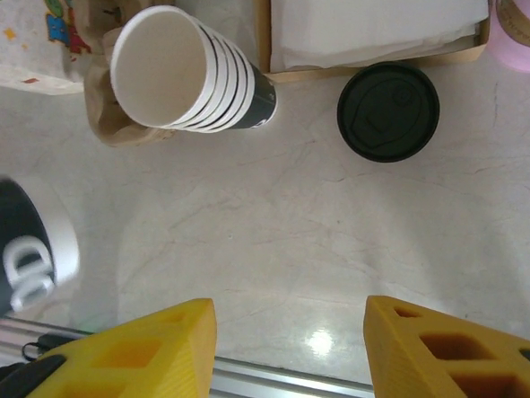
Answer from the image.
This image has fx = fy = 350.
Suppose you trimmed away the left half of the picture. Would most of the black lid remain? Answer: yes
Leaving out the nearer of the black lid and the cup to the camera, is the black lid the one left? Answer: yes
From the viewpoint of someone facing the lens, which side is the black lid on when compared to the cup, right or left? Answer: left
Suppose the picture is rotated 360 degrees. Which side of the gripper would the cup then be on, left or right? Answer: left
